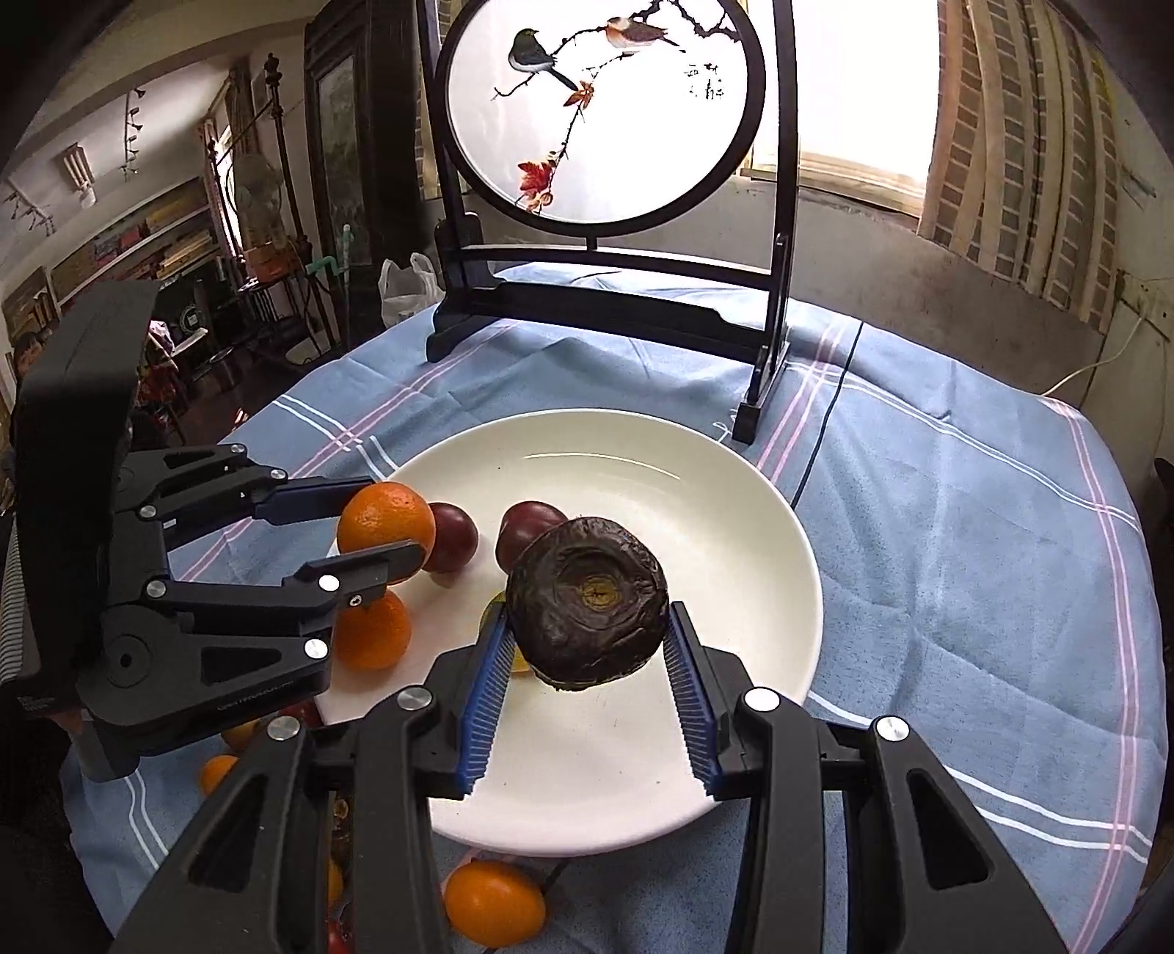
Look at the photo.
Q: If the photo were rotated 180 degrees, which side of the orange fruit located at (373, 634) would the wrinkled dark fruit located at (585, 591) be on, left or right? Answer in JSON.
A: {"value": "left"}
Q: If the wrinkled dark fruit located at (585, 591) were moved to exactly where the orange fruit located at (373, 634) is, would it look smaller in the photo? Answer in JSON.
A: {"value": "yes"}
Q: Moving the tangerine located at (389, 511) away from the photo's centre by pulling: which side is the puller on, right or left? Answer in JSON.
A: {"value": "left"}
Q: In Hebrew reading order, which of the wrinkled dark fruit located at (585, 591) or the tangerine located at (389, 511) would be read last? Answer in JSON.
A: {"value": "the tangerine"}
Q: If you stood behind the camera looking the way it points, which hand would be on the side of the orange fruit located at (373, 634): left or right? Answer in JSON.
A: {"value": "left"}
